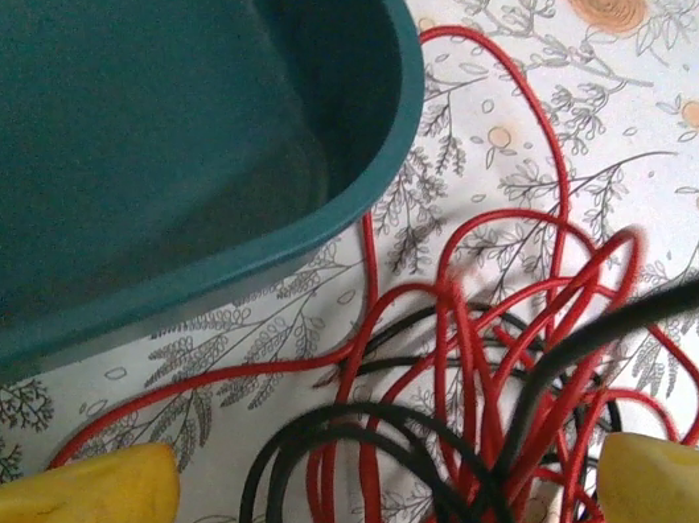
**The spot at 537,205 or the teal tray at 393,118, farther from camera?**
That would be the spot at 537,205.

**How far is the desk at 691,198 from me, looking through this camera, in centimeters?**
Estimated at 19.8 cm.

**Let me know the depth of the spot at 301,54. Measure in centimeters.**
17.3 cm, roughly.

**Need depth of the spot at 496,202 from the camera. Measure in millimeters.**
Looks like 184 mm.

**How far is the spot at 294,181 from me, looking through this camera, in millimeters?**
Looks like 171 mm.

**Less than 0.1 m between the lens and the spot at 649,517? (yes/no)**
yes

